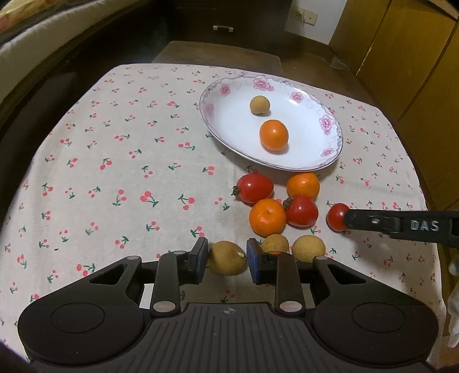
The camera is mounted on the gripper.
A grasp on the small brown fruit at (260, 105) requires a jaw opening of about 2.7 cm.
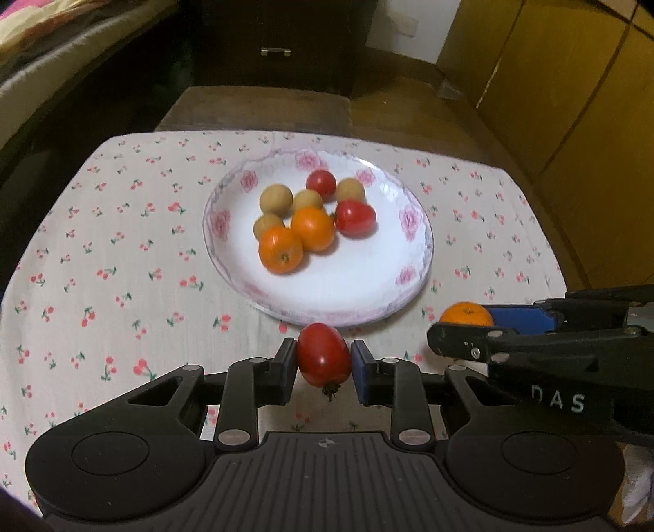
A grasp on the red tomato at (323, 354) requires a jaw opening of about 3.3 cm.
